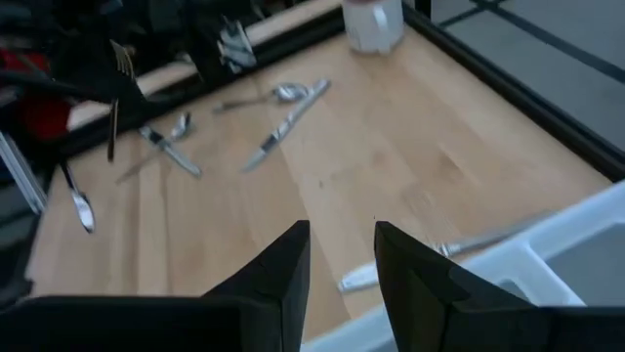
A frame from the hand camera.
Distance from the fingertips to the knife @ (278, 133): 40 cm.
